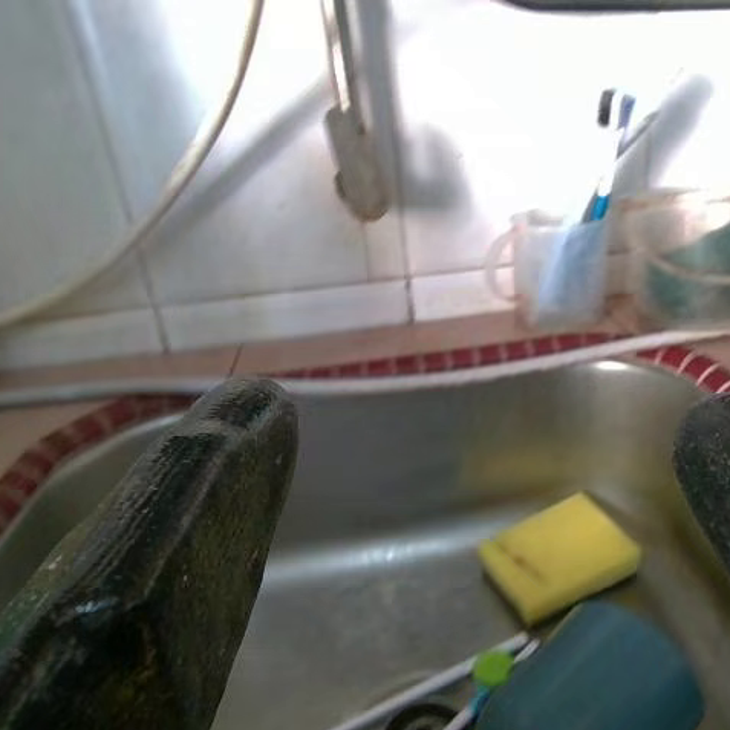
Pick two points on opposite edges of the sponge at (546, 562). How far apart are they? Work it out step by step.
Actual span ~ 9.6 cm
Edge pixels: (499, 586), (618, 527)
Span in pixels = sqrt((618 - 499)**2 + (586 - 527)**2) = 133 px
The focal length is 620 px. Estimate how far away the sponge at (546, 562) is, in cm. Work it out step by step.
Distance = focal length * actual span / span in pixels = 620 * 9.6 / 133 = 44.8 cm
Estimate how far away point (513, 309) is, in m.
0.488
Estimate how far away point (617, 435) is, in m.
0.438
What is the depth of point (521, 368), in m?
0.417
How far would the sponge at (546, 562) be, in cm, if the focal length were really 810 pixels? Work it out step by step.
Distance = focal length * actual span / span in pixels = 810 * 9.6 / 133 = 58.5 cm
